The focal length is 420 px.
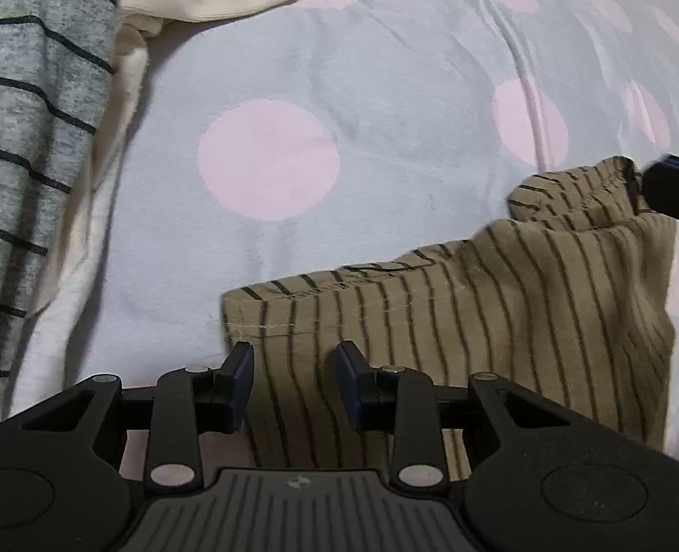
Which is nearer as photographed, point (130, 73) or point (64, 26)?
point (64, 26)

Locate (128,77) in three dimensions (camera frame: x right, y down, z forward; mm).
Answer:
(-96, -91, 162)

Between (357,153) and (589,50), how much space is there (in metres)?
0.262

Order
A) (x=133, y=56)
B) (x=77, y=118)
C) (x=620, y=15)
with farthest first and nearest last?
(x=620, y=15) > (x=133, y=56) > (x=77, y=118)

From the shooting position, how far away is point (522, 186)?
0.219m

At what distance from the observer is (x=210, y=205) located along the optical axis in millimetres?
189

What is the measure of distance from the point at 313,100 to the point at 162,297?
127mm

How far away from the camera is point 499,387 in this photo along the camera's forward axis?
0.093 metres

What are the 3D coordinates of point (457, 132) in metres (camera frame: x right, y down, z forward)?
(0.069, -0.082, 0.228)

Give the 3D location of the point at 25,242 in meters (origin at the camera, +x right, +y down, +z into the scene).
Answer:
(-0.114, -0.011, 0.123)

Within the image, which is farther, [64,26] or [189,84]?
[189,84]

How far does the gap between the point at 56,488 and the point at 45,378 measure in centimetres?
11.4

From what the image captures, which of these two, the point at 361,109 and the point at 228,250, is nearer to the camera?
the point at 228,250

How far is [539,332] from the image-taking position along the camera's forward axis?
17.7cm

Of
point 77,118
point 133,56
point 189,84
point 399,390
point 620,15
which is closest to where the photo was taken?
point 399,390

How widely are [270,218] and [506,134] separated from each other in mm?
155

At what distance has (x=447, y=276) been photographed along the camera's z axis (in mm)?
183

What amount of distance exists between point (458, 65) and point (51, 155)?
23.4 centimetres

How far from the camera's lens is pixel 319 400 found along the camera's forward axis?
0.520ft

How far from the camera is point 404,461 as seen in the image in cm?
6.7

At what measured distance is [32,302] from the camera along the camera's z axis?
5.23 inches

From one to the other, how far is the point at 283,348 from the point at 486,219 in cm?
13.2

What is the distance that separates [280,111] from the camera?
0.673 feet
